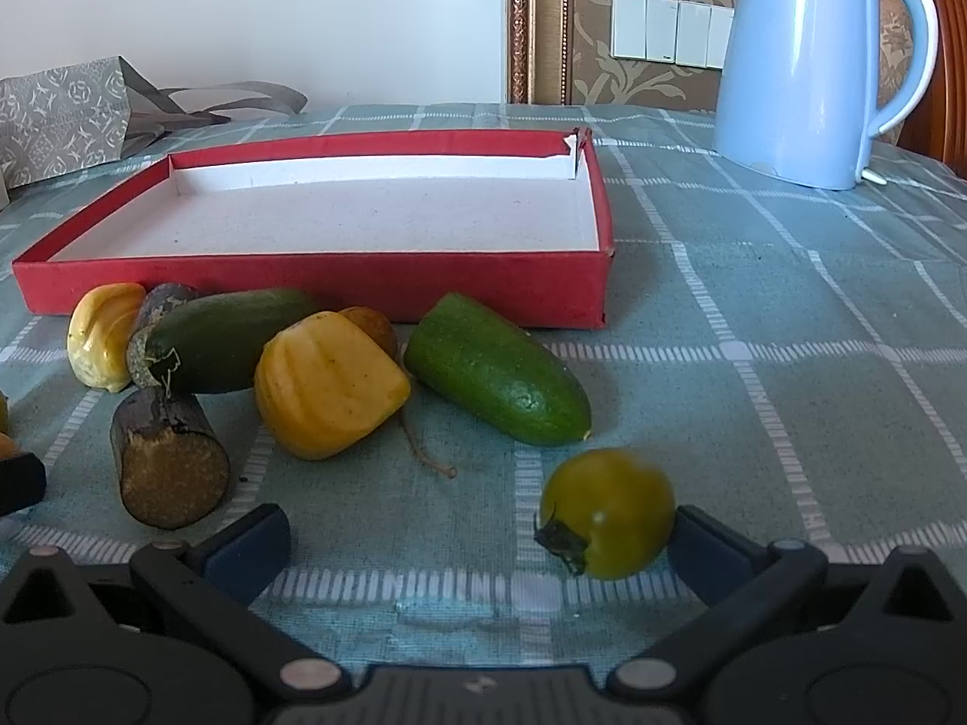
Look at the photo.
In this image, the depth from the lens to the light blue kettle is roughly 37.2cm.
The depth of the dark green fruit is 16.8cm.
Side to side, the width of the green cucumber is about 3.1cm.
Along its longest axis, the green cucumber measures 6.6cm.
